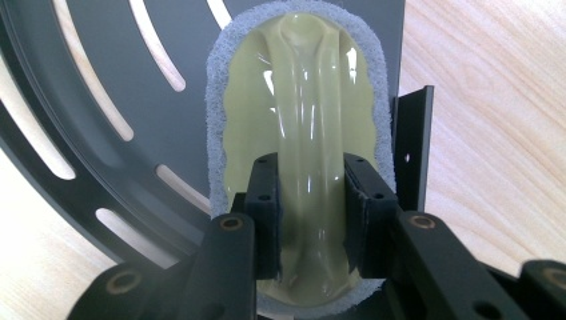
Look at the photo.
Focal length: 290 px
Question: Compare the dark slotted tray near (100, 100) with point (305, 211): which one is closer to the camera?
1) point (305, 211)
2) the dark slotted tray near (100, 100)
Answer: 1

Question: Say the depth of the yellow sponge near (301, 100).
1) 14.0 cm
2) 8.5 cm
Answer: 2

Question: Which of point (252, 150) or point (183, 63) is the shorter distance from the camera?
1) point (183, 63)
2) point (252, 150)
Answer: 2

